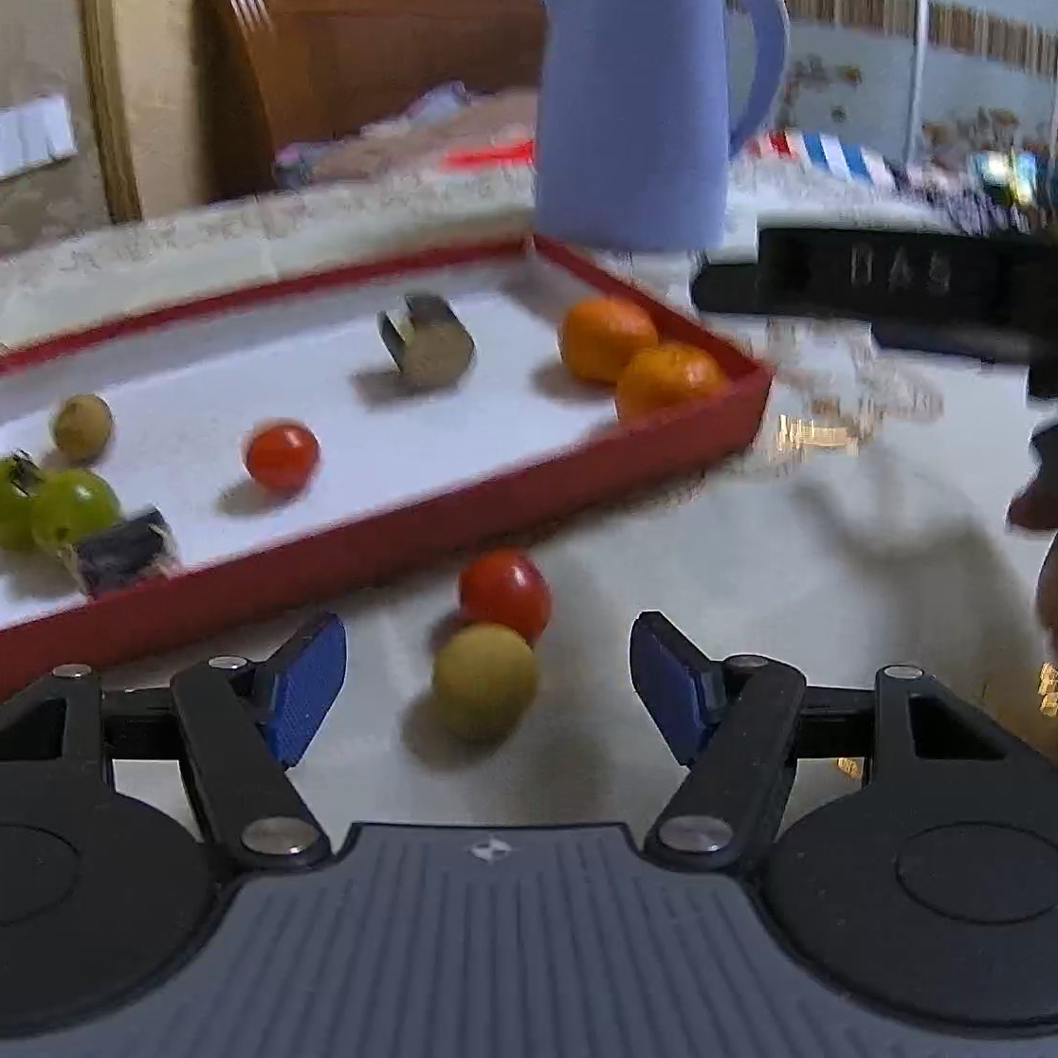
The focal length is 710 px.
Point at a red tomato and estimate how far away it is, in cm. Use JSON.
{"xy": [281, 454], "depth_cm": 24.0}
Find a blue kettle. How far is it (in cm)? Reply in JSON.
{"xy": [634, 101], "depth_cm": 43.0}
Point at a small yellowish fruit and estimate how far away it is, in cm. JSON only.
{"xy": [82, 426], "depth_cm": 25.9}
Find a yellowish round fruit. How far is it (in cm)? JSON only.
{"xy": [484, 680], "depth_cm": 16.7}
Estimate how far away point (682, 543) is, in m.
0.232
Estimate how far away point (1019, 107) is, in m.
2.331
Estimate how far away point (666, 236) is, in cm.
47.3
